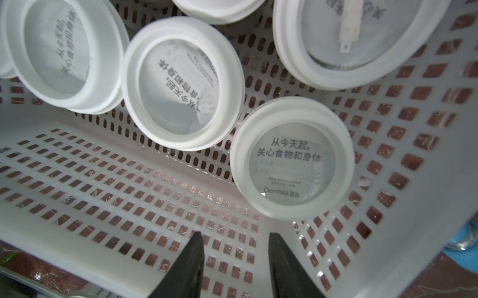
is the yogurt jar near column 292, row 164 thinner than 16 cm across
yes
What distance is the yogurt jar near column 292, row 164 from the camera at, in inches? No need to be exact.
about 4 in
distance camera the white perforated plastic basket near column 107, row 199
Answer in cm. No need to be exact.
about 15 cm
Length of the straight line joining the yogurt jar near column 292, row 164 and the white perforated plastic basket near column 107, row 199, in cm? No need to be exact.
about 16 cm
